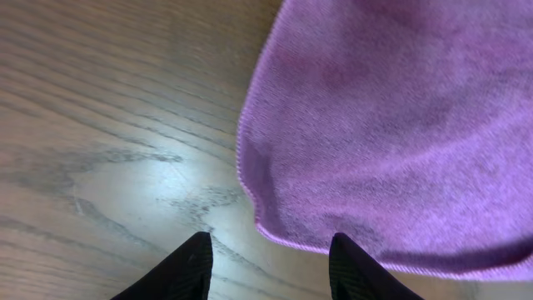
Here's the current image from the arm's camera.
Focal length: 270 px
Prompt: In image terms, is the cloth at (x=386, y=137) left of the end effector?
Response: no

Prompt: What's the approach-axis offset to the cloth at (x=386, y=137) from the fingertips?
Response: 8.6 cm in the pointing direction.

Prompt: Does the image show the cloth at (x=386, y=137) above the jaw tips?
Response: Yes.

